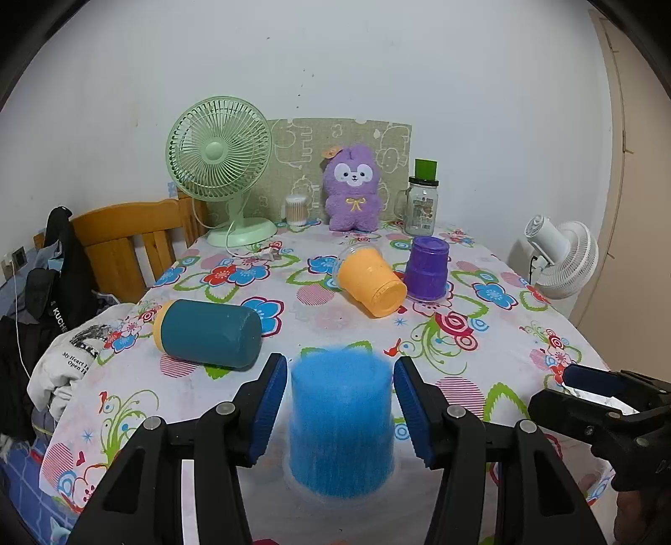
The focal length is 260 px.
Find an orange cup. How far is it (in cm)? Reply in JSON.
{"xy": [362, 273], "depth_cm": 31.1}
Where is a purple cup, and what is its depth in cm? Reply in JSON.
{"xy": [425, 278], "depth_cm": 33.3}
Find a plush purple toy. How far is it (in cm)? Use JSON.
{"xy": [352, 173], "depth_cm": 56.5}
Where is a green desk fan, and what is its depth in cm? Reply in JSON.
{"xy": [217, 150], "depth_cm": 38.3}
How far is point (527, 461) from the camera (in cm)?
4.7
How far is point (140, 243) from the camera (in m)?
0.637
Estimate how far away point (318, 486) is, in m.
0.113
